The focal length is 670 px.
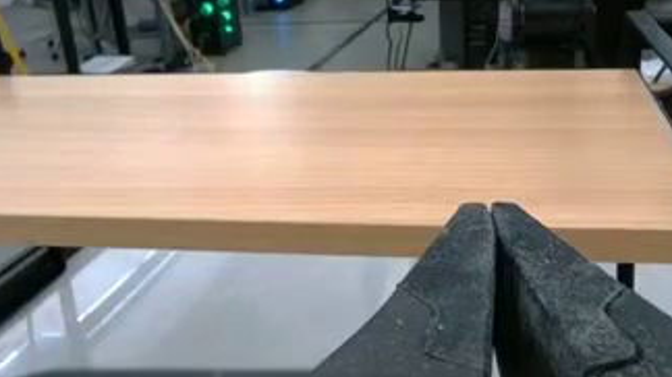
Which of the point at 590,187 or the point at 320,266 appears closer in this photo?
the point at 590,187

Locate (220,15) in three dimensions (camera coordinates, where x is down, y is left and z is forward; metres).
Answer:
(-1.181, 0.766, 4.625)

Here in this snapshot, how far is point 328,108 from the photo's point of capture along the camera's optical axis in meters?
0.343

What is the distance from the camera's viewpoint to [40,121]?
360 mm

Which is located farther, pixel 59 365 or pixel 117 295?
pixel 117 295

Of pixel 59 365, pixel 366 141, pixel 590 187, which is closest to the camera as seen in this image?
pixel 590 187

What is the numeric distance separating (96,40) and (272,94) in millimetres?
4447

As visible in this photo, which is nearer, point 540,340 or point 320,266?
point 540,340

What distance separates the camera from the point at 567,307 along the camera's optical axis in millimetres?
69

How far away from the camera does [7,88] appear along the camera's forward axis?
1.431 feet

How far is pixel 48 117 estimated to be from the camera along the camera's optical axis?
0.363 metres

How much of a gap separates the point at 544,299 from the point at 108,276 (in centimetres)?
48.4

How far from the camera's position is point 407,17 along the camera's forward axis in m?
1.201

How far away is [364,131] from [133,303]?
0.249m

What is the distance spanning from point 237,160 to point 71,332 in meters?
0.236

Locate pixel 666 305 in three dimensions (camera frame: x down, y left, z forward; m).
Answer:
(0.073, -0.204, 0.397)

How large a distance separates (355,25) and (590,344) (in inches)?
191.59

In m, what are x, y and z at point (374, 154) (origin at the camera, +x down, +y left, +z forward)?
(-0.014, -0.016, 0.275)

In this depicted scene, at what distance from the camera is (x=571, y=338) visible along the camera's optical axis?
0.206 ft

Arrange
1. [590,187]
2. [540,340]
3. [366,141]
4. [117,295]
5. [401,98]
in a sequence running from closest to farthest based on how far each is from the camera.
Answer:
[540,340] → [590,187] → [366,141] → [401,98] → [117,295]

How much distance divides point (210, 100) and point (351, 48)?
4.293 metres

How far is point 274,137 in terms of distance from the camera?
306mm

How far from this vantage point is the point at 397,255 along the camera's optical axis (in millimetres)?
219
